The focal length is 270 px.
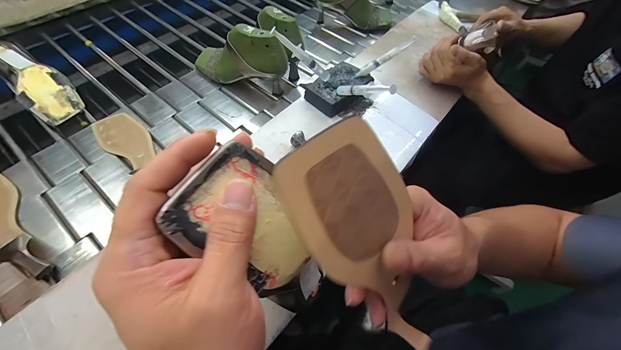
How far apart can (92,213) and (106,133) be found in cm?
17.3

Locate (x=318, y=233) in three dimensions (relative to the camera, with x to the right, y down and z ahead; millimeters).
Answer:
(5, 34, 153)

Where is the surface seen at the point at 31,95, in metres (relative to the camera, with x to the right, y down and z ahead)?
(-0.541, -0.154, 0.515)

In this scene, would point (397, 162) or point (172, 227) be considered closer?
point (172, 227)

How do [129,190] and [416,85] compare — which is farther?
[416,85]

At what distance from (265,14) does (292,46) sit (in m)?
0.173

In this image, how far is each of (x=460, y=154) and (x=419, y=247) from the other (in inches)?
25.84

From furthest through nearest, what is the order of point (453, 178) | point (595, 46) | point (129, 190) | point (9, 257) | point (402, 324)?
point (453, 178), point (595, 46), point (9, 257), point (402, 324), point (129, 190)

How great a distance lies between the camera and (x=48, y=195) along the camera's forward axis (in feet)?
1.494

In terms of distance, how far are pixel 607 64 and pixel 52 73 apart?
110.0 cm

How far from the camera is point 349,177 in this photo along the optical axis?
15.9 centimetres

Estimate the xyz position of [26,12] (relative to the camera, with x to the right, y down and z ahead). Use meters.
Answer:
(-0.736, -0.420, 0.688)

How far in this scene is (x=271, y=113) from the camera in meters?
0.604

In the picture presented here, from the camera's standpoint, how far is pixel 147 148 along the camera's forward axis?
0.515 meters

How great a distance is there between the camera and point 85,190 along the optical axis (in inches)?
18.32

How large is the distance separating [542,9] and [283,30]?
1.735 metres

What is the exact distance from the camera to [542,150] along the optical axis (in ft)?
1.787

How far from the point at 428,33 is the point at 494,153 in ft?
1.207

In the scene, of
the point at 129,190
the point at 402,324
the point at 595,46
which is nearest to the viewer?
the point at 129,190

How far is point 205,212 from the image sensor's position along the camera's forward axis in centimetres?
14.5

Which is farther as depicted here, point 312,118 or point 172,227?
point 312,118

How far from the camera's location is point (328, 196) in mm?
153

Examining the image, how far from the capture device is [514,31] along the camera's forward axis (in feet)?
2.000
